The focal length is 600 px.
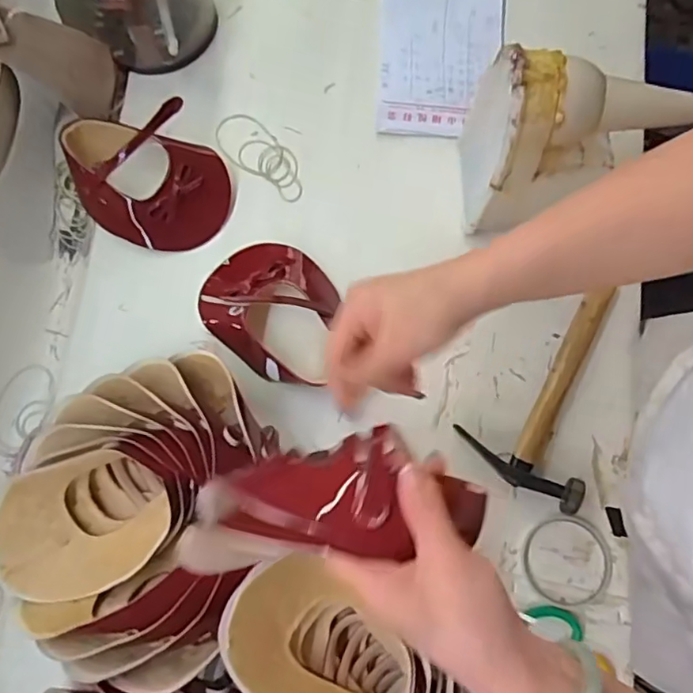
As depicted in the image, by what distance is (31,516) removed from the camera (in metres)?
0.555

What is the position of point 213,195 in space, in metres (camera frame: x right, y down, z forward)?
(-0.146, -0.167, 0.660)

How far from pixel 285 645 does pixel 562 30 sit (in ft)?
2.451

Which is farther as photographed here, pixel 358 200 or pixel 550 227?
pixel 358 200

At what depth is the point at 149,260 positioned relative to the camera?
65.8 cm

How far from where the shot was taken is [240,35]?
28.37 inches

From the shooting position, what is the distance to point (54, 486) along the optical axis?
0.560 metres

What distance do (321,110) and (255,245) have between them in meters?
0.187

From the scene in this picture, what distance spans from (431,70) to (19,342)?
56.5 centimetres

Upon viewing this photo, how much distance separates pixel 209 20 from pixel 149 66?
8.8cm

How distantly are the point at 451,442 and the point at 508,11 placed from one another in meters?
0.529

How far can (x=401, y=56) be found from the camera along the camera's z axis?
701 millimetres

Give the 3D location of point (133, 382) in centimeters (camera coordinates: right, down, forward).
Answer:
(-20.1, 3.4, 56.5)

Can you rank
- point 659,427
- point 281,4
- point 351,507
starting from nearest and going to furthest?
point 351,507 → point 659,427 → point 281,4

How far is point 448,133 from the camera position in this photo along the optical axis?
69.1 cm

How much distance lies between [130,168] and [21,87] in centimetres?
14.9

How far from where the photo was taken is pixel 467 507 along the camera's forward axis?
36.1cm

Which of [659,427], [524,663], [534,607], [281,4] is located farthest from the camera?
[281,4]

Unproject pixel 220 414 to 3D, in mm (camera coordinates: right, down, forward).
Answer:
(-124, 67, 589)

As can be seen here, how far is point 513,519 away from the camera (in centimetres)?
60.5

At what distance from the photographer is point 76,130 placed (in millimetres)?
652

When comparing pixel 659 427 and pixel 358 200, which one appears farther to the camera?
pixel 358 200

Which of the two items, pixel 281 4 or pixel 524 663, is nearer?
pixel 524 663
